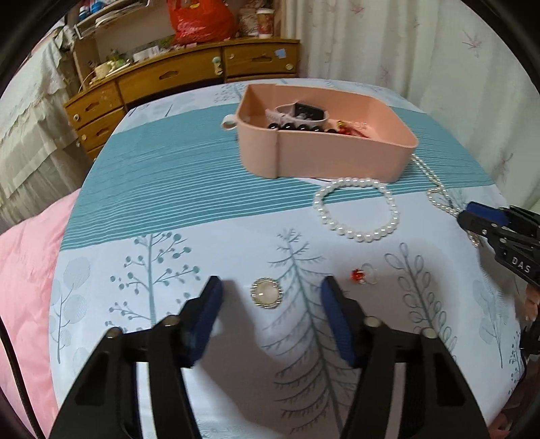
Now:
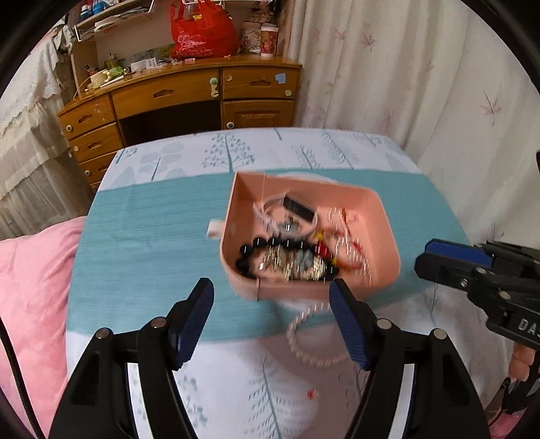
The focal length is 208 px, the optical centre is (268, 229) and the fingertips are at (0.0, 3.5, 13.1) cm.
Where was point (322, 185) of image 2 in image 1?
[329, 91]
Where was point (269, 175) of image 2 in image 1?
[279, 84]
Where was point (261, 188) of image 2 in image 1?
[272, 97]
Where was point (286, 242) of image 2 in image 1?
[301, 128]
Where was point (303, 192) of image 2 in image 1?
[313, 99]
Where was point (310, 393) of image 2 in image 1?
[355, 273]
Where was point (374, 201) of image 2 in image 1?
[382, 105]
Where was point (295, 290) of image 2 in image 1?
[318, 143]
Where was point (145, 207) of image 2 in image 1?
[159, 133]
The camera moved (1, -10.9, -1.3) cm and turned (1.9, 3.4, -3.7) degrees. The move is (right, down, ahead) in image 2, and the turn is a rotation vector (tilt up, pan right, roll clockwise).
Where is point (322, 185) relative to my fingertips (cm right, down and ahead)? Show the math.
Same point in image 1: (329, 91)
Lens distortion: too large to triangulate
Estimated depth ≈ 23.7 cm
Right of the camera ≈ 6.4 cm
Down from the camera ≈ -5.2 cm
From the fingertips = (right, down, depth) − fingertips = (6.4, -5.2, 23.7) − (0.0, 3.5, 13.1) = (6.4, -8.7, 10.6) cm
Between the fingers? no
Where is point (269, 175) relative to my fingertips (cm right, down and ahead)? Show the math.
Same point in image 1: (279, 84)
Lens distortion: too large to triangulate
Estimated depth ≈ 23.2 cm
Right of the camera = (x − centre x) × depth ÷ focal length = (269 − 268) × 23.2 ÷ 208 = 0.1 cm
Down from the camera = (y − centre y) × depth ÷ focal length = (175 − 229) × 23.2 ÷ 208 = -6.0 cm
From the fingertips = (right, down, depth) − fingertips = (0.1, -6.0, 23.2) − (0.0, 3.5, 13.1) = (0.1, -9.5, 10.1) cm
Between the fingers? no
